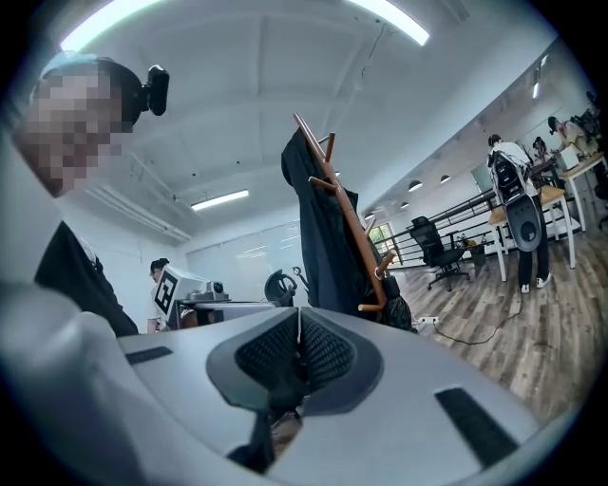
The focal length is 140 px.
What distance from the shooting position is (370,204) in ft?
13.47

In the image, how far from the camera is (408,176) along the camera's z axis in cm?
280.9

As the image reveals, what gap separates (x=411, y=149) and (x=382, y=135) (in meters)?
0.81

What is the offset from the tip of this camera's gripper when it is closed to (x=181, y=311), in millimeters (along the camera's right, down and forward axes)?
(-156, 45, 40)

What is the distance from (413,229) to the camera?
6.810 ft

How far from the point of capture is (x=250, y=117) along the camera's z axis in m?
2.07

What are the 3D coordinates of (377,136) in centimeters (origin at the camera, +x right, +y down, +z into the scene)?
(181.2, -251.2, 281.3)

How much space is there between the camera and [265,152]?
2978mm

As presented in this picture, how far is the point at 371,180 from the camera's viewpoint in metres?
3.84

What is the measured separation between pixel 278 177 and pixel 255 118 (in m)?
1.87

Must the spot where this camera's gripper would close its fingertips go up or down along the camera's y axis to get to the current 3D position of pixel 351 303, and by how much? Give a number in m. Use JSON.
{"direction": "down", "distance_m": 0.126}

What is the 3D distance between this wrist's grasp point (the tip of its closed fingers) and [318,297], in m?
0.32

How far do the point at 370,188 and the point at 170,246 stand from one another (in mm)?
5953

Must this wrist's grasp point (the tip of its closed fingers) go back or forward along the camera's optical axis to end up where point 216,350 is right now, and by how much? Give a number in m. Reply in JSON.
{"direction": "back", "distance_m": 0.063}

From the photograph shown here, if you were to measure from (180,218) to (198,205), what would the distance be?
1503 mm

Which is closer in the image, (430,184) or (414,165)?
(414,165)

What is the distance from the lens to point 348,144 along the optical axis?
3384 millimetres

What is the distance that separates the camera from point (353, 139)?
3214 millimetres

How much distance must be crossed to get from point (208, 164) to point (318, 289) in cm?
358.5

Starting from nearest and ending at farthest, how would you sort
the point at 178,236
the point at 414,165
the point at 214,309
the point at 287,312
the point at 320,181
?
the point at 287,312 → the point at 214,309 → the point at 320,181 → the point at 414,165 → the point at 178,236

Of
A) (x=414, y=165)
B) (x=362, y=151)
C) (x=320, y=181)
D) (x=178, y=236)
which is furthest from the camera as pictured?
(x=362, y=151)

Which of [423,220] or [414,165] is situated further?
[414,165]

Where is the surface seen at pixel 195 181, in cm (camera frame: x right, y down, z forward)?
(-259.6, -138.6, 283.7)

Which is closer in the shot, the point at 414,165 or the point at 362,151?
the point at 414,165

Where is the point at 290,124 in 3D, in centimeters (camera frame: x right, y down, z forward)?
(-26.7, -237.8, 250.5)

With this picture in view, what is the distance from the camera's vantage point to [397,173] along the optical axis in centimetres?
292.6

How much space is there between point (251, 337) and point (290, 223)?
13.332 feet
